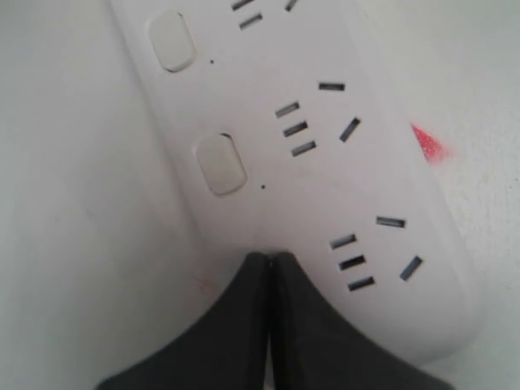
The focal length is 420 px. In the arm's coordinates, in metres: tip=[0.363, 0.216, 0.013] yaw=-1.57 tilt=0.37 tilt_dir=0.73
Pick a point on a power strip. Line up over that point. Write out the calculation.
Power strip: at (335, 180)
Going straight down, the gripper lands at: (287, 280)
Gap right in the image ≈ 0.015 m
Gap up in the image ≈ 0.035 m
Image right, in the arm's axes = (cos(yaw), sin(yaw)) = (cos(-1.57), sin(-1.57)) = (0.001, -1.000)
Image up, in the arm's axes = (-sin(yaw), cos(yaw)) = (1.000, 0.001)
Move = gap right × image right + gap up × image up = 0.015 × (0.001, -1.000) + 0.035 × (1.000, 0.001) = (0.035, -0.015) m
New position = tip + move = (0.363, 0.216) + (0.035, -0.015) = (0.398, 0.201) m
Length of the move = √(0.035² + (-0.015)²) = 0.038 m
Lined up already (within 0.02 m)? 0.038 ≥ 0.02, so no
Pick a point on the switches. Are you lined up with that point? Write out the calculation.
Switches: at (221, 164)
Going straight down, the gripper lands at: (287, 280)
Gap right in the image ≈ -0.021 m
Gap up in the image ≈ 0.039 m
Image right, in the arm's axes = (cos(yaw), sin(yaw)) = (cos(-1.57), sin(-1.57)) = (0.001, -1.000)
Image up, in the arm's axes = (-sin(yaw), cos(yaw)) = (1.000, 0.001)
Move = gap right × image right + gap up × image up = -0.021 × (0.001, -1.000) + 0.039 × (1.000, 0.001) = (0.039, 0.021) m
New position = tip + move = (0.363, 0.216) + (0.039, 0.021) = (0.402, 0.237) m
Length of the move = √(0.039² + 0.021²) = 0.044 m
Lined up (within 0.02 m)? 0.044 ≥ 0.02, so no
